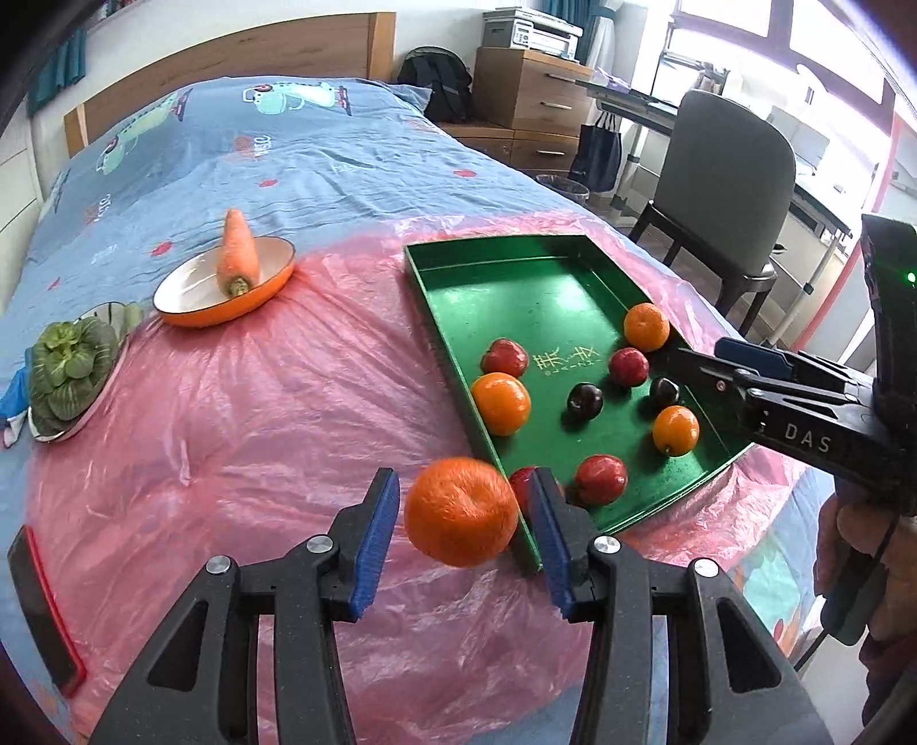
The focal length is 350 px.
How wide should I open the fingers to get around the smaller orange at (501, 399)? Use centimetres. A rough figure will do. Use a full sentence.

The smaller orange at (501, 399) has a width of 3 cm.

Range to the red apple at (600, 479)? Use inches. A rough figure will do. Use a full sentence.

The camera is separated from the red apple at (600, 479) by 8 in.

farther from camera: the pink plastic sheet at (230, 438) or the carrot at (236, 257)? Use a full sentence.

Measured from the camera, the farther of the pink plastic sheet at (230, 438) and the carrot at (236, 257) is the carrot.

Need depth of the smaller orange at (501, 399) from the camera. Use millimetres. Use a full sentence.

From the lens, the smaller orange at (501, 399) is about 217 mm away.

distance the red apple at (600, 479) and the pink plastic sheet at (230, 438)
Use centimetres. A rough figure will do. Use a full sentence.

The red apple at (600, 479) and the pink plastic sheet at (230, 438) are 24 cm apart.

